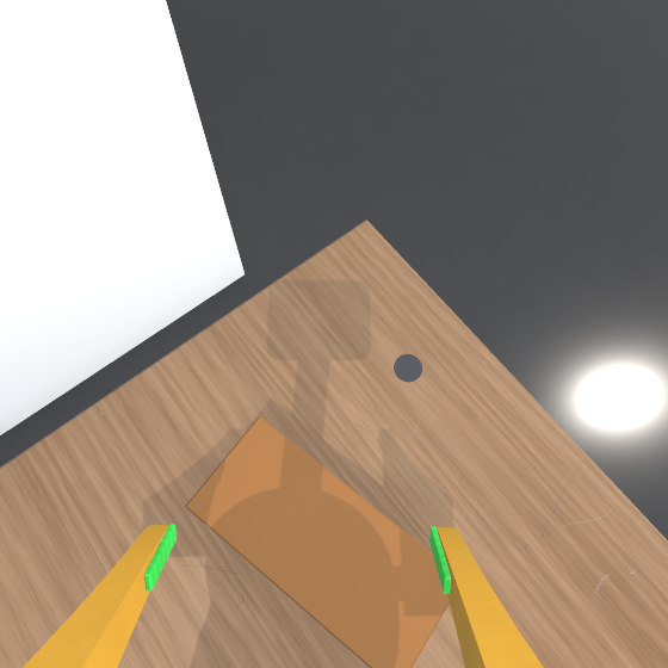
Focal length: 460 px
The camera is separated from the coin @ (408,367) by 348 millimeters.
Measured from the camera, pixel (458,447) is 332 millimeters away.
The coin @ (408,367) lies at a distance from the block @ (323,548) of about 158 millimeters.
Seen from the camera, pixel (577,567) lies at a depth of 309 millimeters.
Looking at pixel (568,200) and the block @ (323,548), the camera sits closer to the block @ (323,548).
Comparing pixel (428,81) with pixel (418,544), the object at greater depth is pixel (428,81).
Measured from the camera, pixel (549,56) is 1378 millimeters away.
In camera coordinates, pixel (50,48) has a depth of 454 millimeters.
